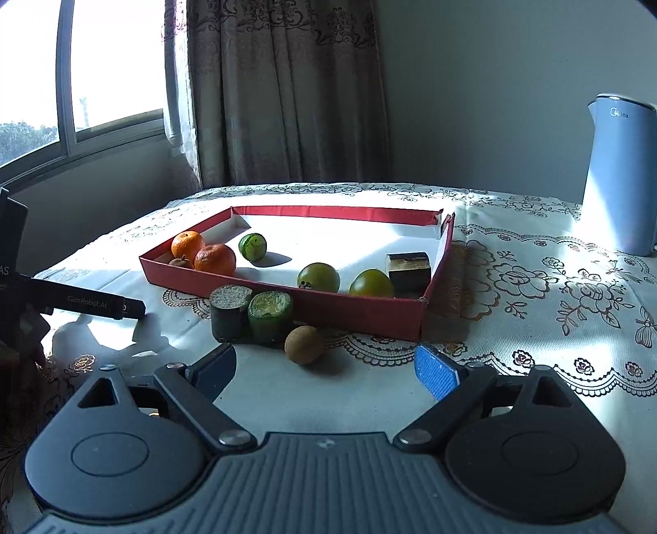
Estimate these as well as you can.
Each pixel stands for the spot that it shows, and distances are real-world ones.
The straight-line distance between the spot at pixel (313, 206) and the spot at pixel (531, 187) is 961 mm.
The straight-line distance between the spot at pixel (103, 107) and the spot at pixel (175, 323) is 979 mm.
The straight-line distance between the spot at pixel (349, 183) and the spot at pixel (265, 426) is 580 mm.
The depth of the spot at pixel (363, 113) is 1201 mm.
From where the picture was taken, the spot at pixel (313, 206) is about 403 mm away.
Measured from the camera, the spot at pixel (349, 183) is 653 mm away.
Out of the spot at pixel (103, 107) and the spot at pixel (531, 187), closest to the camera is the spot at pixel (103, 107).
